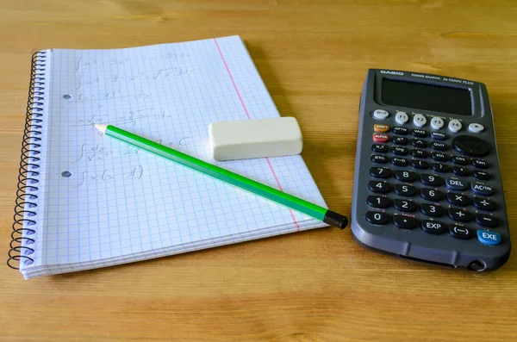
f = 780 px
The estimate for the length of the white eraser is 55 mm.
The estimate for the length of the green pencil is 158 mm.
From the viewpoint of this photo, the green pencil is 458 mm away.
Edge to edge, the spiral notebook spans 162 mm.
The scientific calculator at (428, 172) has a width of 85 mm.
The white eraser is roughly 23 mm across.
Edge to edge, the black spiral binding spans 10 mm.
